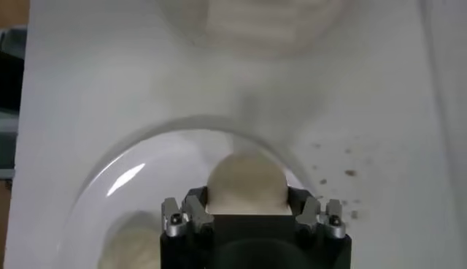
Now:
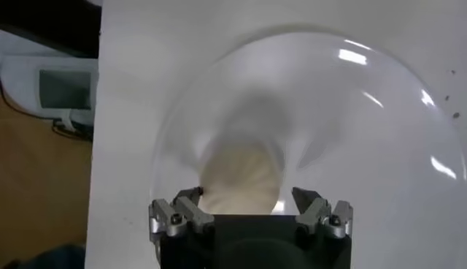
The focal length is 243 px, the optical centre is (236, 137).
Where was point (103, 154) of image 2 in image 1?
[17, 245]
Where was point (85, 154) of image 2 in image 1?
hidden
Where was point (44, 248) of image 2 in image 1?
out of view
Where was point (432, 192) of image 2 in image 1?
hidden
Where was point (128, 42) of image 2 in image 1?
[42, 142]
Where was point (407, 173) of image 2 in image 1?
hidden
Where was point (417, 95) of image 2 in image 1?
[283, 171]
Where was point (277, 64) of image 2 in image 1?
[167, 155]
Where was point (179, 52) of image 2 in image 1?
[87, 148]
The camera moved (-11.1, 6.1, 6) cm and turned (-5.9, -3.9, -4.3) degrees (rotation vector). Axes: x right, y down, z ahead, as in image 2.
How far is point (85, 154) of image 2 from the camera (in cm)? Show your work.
In image 1: hidden, so can't triangulate
Depth by eye ≈ 99.9 cm
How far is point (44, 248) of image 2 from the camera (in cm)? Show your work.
In image 1: out of view, so can't triangulate
Depth by eye ≈ 98.4 cm
